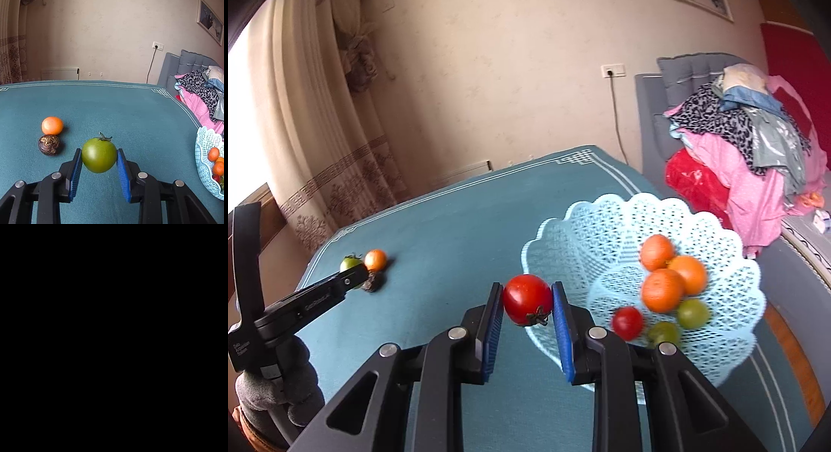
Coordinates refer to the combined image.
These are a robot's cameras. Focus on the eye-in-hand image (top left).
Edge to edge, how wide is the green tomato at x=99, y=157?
33mm
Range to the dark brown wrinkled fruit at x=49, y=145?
191mm
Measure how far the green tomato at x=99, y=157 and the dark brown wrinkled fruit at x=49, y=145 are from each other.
120mm
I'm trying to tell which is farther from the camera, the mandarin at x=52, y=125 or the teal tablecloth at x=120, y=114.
The teal tablecloth
